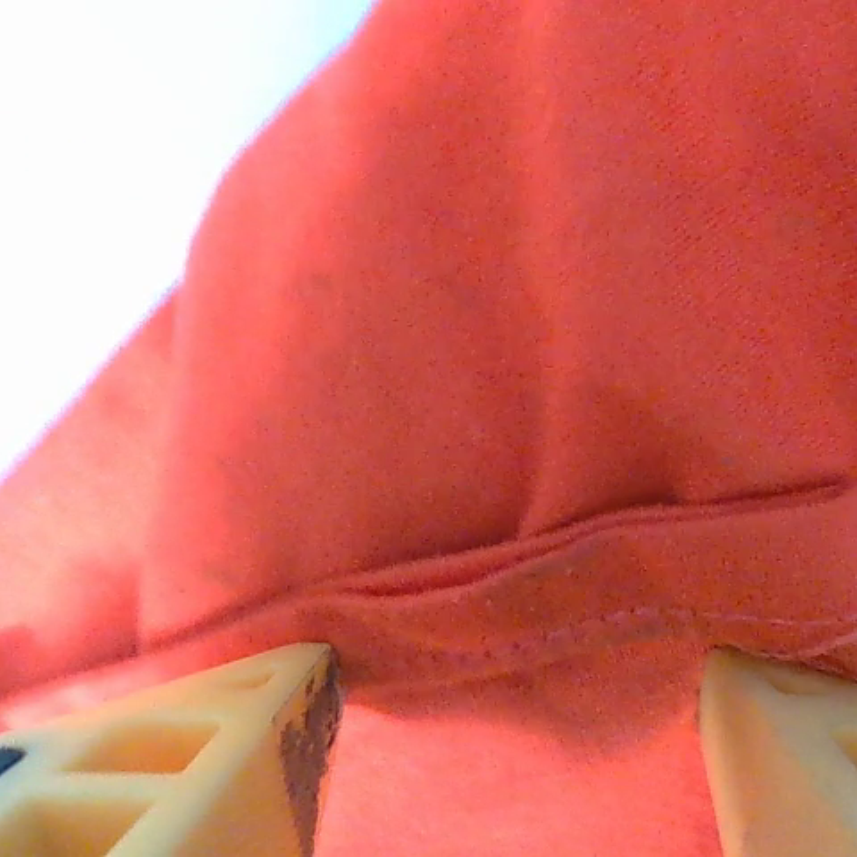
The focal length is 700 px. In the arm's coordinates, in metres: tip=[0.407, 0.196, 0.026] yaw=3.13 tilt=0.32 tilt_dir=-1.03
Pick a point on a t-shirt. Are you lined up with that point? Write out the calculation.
T-shirt: pixel (622, 572)
Going straight down, the gripper lands at: (520, 679)
Error right in the image ≈ 0.013 m
Error up in the image ≈ 0.019 m
Image right, in the arm's axes = (cos(yaw), sin(yaw)) = (cos(3.13), sin(3.13)) = (-1.000, 0.012)
Image up, in the arm's axes = (-sin(yaw), cos(yaw)) = (-0.012, -1.000)
Move = error right × image right + error up × image up = 0.013 × (-1.000, 0.012) + 0.019 × (-0.012, -1.000) = (-0.013, -0.019) m
New position = tip + move = (0.407, 0.196) + (-0.013, -0.019) = (0.394, 0.177) m
Length of the move = √((-0.013)² + (-0.019)²) = 0.023 m
Lined up (within 0.02 m)? 0.023 ≥ 0.02, so no
